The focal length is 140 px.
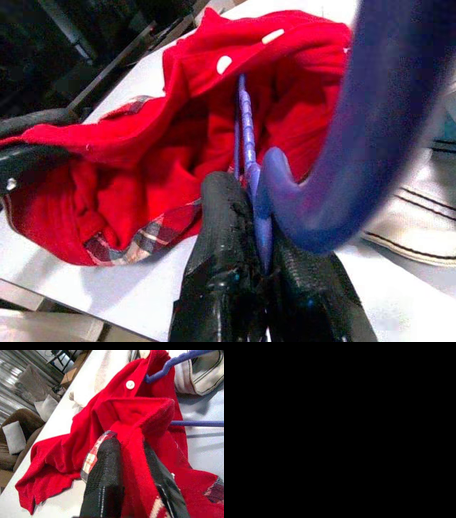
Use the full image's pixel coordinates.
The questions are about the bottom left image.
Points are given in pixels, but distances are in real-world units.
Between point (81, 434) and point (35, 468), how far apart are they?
176 mm

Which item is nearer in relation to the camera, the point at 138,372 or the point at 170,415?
the point at 170,415

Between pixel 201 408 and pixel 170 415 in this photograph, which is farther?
pixel 201 408

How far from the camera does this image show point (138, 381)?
0.476ft

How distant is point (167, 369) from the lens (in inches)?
5.43

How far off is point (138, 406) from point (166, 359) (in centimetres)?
8.0

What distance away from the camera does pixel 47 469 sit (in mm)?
330

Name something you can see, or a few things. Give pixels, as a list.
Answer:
- red shirt (139,420)

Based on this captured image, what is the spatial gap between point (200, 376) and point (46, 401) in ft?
3.71

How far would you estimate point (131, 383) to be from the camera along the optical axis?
0.15 m

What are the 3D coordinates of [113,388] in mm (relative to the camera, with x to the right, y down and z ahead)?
(2, -54, 162)

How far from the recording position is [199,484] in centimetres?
11.9

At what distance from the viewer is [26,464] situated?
0.56 meters

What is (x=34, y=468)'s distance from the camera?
0.32 meters

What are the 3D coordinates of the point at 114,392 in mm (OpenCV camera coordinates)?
(3, -50, 163)

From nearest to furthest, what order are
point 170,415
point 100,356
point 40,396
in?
1. point 170,415
2. point 100,356
3. point 40,396

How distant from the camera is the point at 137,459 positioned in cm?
6.5

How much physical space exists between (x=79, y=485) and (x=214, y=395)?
0.927ft
